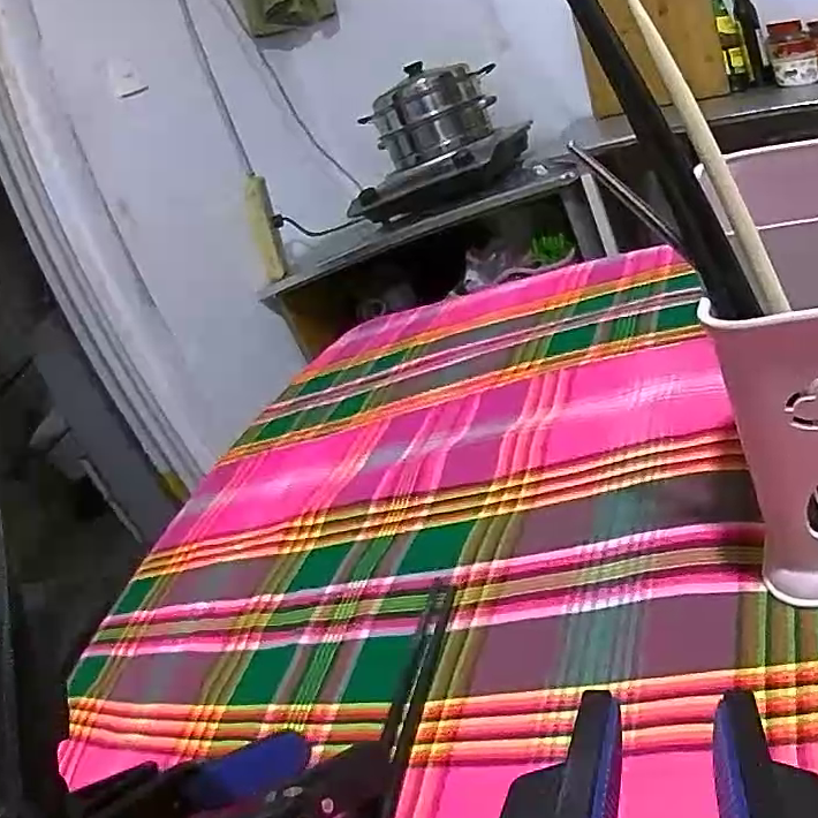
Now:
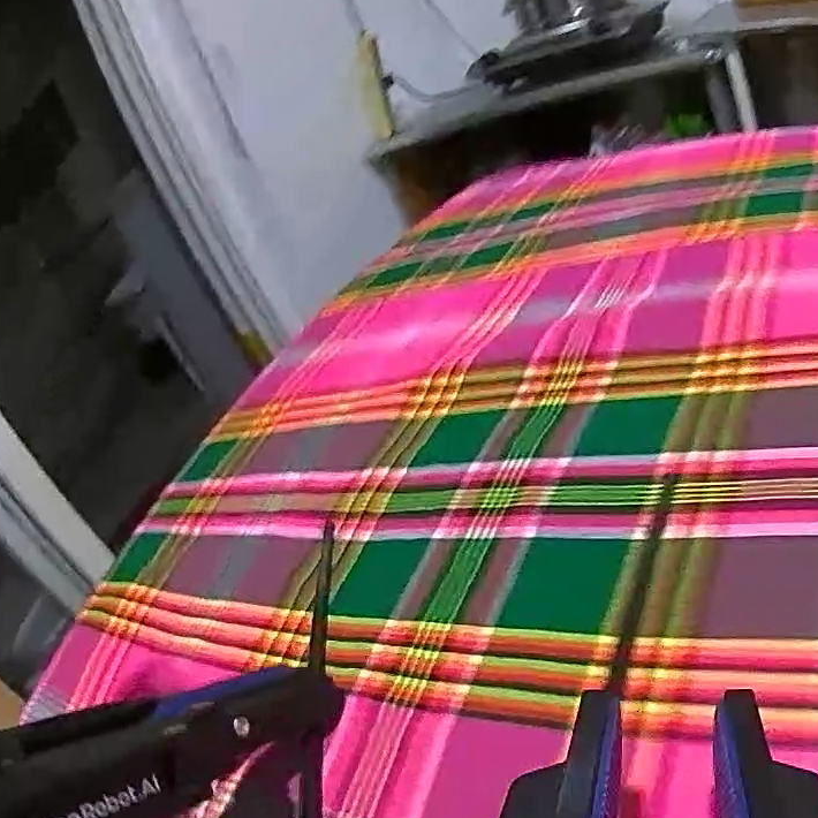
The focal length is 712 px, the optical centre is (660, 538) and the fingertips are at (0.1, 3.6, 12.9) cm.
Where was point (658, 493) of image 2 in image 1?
[450, 597]
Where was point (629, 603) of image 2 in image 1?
[425, 678]
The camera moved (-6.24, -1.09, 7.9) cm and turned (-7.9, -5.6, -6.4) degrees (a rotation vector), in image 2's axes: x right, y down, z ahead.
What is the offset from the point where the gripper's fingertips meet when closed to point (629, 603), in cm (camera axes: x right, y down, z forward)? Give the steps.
Same point in image 1: (425, 678)
Lens distortion: too large to triangulate
Depth by eye ~ 21.0 cm
Right of the camera = (x - centre x) * depth / focal length = (629 - 660) * 21.0 / 712 = -0.9 cm
Down from the camera = (y - centre y) * depth / focal length = (603 - 538) * 21.0 / 712 = 1.9 cm
From the fingertips = (right, down, depth) - fingertips = (-0.9, 1.9, 21.0) - (0.1, 3.6, 12.9) = (-1.0, -1.7, 8.1) cm
Is that point where the fingertips would close? no
